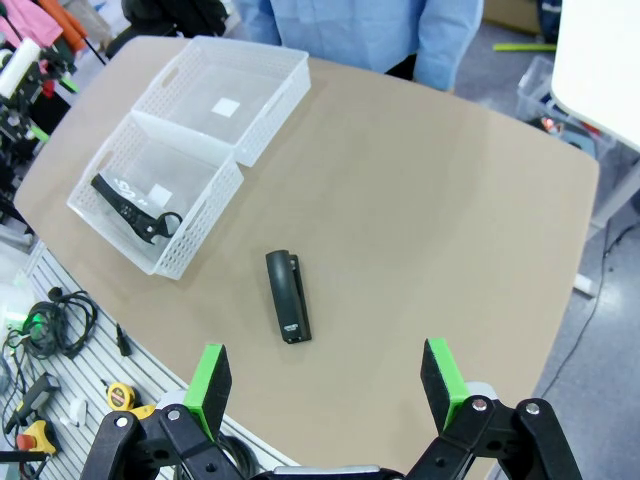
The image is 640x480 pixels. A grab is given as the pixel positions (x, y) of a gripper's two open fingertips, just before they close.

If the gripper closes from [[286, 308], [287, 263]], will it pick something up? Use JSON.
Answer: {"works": false, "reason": "too_narrow"}

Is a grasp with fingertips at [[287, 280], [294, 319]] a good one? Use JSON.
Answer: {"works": false, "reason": "too_narrow"}

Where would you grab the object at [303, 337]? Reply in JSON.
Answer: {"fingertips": [[271, 303], [310, 295]]}

